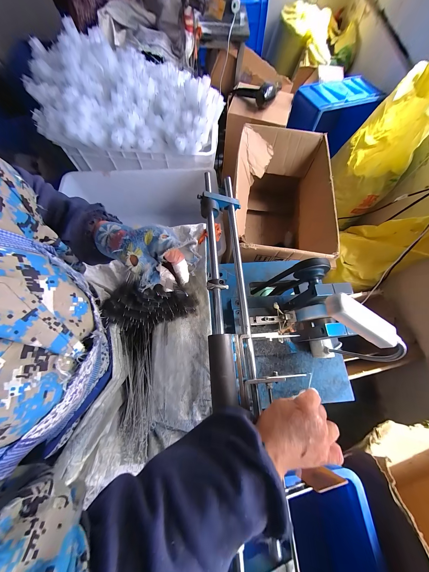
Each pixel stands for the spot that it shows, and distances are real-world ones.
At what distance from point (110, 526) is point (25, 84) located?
1.170m

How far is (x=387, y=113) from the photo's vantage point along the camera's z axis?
66.7 cm

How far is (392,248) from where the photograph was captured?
0.794m

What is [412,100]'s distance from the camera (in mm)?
590

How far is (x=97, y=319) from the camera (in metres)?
0.229

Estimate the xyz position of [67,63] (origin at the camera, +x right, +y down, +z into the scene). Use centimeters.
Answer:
(-49.0, -74.5, 63.5)

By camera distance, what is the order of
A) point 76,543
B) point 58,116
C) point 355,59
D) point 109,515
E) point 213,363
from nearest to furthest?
point 76,543
point 109,515
point 213,363
point 58,116
point 355,59

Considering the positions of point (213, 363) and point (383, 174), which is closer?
point (213, 363)

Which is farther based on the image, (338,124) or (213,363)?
(338,124)

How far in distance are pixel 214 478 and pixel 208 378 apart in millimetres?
183

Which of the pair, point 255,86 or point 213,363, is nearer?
point 213,363

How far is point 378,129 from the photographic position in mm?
709

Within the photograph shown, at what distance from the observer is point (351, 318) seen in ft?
0.631

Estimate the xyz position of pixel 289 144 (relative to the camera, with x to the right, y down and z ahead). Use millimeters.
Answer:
(304, -574, 771)

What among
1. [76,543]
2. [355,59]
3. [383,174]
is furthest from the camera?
[355,59]

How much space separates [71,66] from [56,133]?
224 mm

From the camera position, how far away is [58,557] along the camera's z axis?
139mm

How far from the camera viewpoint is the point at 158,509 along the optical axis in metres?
0.181

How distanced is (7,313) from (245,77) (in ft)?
5.001

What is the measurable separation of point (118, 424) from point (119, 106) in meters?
0.965

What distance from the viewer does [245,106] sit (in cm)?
100.5

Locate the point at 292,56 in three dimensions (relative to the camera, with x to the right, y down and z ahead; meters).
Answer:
(0.684, -2.011, 1.669)

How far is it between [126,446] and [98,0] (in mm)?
1609
